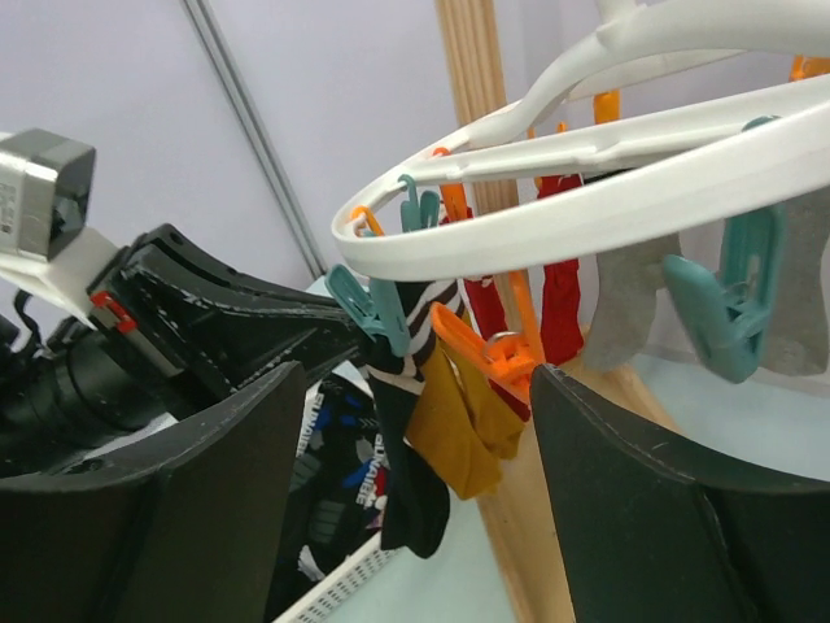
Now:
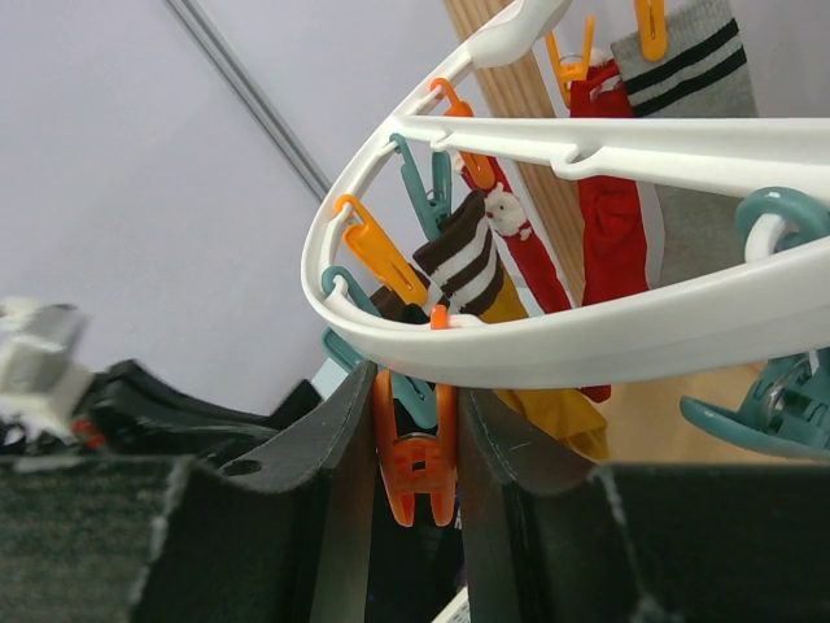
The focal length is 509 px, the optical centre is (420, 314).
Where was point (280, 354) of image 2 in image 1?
hidden
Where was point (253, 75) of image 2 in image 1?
[237, 59]
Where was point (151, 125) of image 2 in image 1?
[124, 77]
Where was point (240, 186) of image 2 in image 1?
[199, 158]
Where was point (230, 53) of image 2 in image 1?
[219, 32]
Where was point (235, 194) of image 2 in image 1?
[193, 164]
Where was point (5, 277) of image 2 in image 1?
out of view
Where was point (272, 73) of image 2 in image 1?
[257, 61]
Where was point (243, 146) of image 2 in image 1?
[211, 121]
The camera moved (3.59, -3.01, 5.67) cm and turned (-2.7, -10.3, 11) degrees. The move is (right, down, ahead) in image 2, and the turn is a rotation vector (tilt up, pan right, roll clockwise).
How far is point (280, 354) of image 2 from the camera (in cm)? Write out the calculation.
In image 1: hidden, so can't triangulate
Estimated depth ≈ 92.7 cm
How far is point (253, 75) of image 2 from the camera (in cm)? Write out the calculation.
In image 1: (237, 59)
Lens distortion: small
Without the rotation = (237, 59) rotated by (2.7, 10.3, -11) degrees = (286, 74)
Parallax in x = 286 - 253 = 33 px
Pixels from centre = 286 - 420 = -134 px
Depth = (focal length × move right - pixels from centre × move ahead) / parallax = (509 × 3.59 - (-134) × 5.67) / 33 = (1827.31 - (-759.78)) / 33 = 2587.09 / 33 = 78.4 cm
